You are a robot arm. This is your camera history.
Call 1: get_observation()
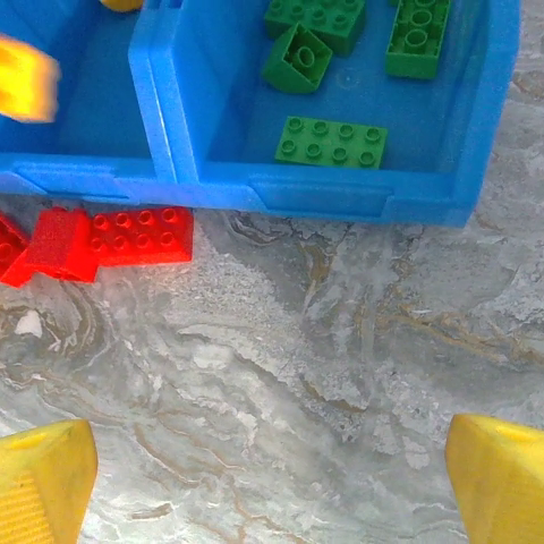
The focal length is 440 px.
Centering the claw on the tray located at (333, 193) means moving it 3.4 cm to the right and 1.2 cm up.
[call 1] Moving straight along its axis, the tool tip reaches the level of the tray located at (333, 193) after 15.2 cm.
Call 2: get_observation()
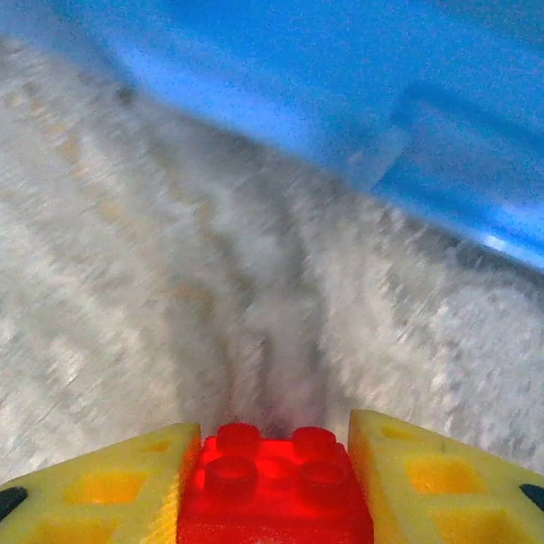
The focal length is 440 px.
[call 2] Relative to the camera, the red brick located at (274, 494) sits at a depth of 7.2 cm.
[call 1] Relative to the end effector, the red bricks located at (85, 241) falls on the left.
